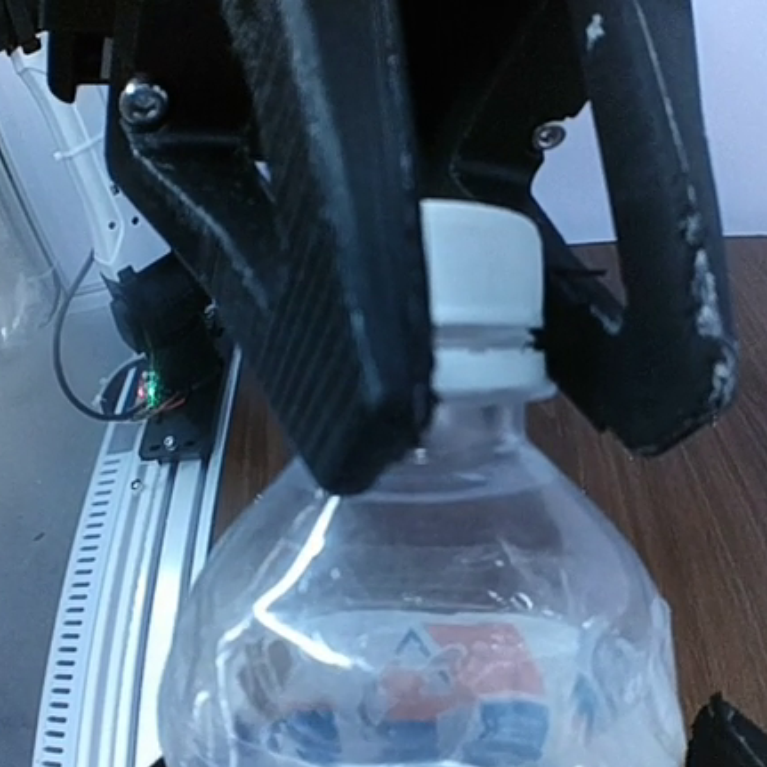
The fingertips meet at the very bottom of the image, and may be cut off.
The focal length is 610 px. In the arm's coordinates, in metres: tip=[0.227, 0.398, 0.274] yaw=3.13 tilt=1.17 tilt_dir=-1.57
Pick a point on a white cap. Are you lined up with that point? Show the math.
White cap: at (483, 248)
Spot straight below the gripper: (472, 747)
Offset right in the picture ≈ 0.004 m
Offset up in the picture ≈ 0.028 m
Picture right, in the arm's axes = (cos(yaw), sin(yaw)) = (cos(3.13), sin(3.13)) = (-1.000, 0.012)
Picture up, in the arm's axes = (-sin(yaw), cos(yaw)) = (-0.012, -1.000)
Move = offset right * picture right + offset up * picture up = 0.004 * (-1.000, 0.012) + 0.028 * (-0.012, -1.000) = (-0.004, -0.028) m
Target = tip + move = (0.227, 0.398) + (-0.004, -0.028) = (0.223, 0.370) m
Length of the move = sqrt((-0.004)^2 + (-0.028)^2) = 0.028 m
Lined up (within 0.02 m)? 0.028 >= 0.02, so no
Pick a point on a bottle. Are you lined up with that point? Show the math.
Bottle: at (420, 662)
Spot straight below the gripper: (472, 747)
Offset right in the picture ≈ -0.003 m
Offset up in the picture ≈ -0.005 m (measured in the arm's xy plane; from this camera angle, the point appears above the landing spot)
Picture right, in the arm's axes = (cos(yaw), sin(yaw)) = (cos(3.13), sin(3.13)) = (-1.000, 0.012)
Picture up, in the arm's axes = (-sin(yaw), cos(yaw)) = (-0.012, -1.000)
Move = offset right * picture right + offset up * picture up = -0.003 * (-1.000, 0.012) + (-0.005) * (-0.012, -1.000) = (0.003, 0.005) m
Target = tip + move = (0.227, 0.398) + (0.003, 0.005) = (0.230, 0.403) m
Length of the move = sqrt(0.003^2 + 0.005^2) = 0.006 m
Lined up (within 0.02 m)? 0.006 < 0.02, so yes
